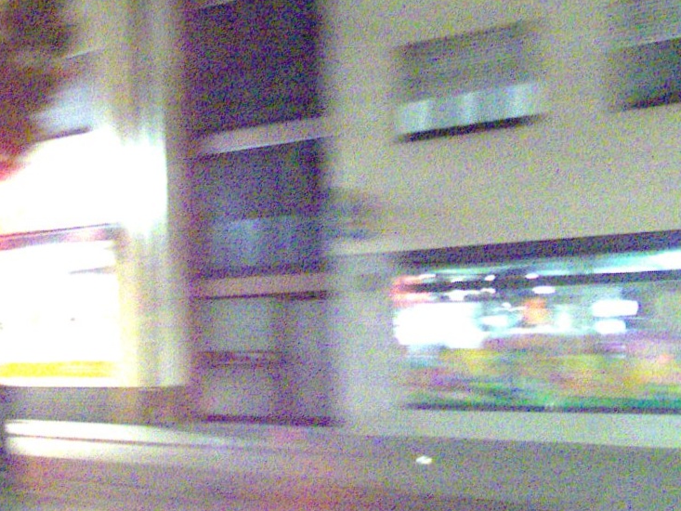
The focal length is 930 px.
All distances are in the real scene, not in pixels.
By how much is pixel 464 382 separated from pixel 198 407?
4715mm

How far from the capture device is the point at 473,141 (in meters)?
13.4

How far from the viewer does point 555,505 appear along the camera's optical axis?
8.67 m

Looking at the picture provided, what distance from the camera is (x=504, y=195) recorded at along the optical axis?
13.2m

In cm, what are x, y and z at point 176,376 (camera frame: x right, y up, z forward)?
(-277, -199, 1551)

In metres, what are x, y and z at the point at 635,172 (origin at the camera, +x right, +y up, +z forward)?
(3.52, 0.96, 12.65)

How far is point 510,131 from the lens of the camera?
1327 centimetres

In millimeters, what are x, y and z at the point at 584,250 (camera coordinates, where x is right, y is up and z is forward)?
(2988, 35, 12738)

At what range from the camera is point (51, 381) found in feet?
52.9

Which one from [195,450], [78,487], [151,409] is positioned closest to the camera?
[78,487]

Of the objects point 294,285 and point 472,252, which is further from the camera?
point 294,285

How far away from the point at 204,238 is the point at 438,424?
5216 millimetres

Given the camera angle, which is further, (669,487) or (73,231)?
(73,231)

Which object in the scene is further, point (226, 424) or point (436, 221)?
point (226, 424)

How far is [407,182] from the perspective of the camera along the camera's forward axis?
13.7m

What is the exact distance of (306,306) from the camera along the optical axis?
1519 cm

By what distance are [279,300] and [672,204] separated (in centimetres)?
579

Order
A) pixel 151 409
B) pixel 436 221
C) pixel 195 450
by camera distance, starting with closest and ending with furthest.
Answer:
pixel 195 450 < pixel 436 221 < pixel 151 409

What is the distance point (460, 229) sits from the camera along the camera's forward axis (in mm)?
13399

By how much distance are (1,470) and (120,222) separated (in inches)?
275

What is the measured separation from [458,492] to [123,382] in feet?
25.4

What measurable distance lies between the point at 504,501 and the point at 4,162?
6458mm

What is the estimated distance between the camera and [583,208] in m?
12.8
